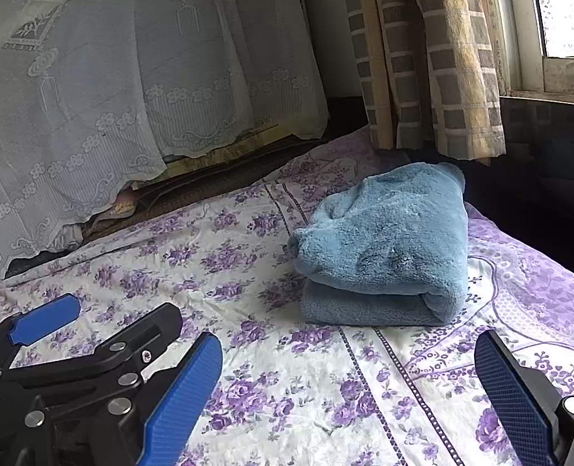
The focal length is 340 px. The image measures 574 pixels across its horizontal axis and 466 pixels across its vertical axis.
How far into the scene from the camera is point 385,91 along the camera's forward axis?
536 mm

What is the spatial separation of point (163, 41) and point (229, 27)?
0.18 m

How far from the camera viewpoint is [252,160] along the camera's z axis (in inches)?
34.96

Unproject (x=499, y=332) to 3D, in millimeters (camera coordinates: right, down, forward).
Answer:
(187, 91, 251)

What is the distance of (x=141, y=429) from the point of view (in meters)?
0.07

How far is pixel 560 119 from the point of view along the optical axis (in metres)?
0.37

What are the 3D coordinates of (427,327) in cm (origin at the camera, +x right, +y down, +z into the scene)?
(13.1, 9.1, 29.3)

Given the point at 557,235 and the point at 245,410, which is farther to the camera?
the point at 557,235

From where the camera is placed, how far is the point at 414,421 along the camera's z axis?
21.0cm

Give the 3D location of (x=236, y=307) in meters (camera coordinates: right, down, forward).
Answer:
(-0.064, 0.092, 0.412)

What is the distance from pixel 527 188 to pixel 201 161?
734 millimetres

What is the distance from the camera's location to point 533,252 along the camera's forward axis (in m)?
0.32

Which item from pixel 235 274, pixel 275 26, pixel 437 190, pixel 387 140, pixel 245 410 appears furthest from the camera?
pixel 275 26

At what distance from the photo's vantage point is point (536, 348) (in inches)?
8.60

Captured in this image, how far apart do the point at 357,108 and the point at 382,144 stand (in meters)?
0.32

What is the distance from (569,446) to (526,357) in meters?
0.22

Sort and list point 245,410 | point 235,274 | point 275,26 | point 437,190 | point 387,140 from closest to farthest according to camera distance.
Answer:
point 245,410 < point 437,190 < point 235,274 < point 387,140 < point 275,26

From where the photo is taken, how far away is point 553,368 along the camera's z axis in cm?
19.3

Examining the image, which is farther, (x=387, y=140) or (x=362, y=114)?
(x=362, y=114)

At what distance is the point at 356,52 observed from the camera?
21.19 inches

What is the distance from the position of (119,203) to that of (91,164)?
0.13 metres

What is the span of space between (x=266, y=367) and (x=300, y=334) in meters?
0.05

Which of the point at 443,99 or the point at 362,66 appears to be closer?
the point at 443,99
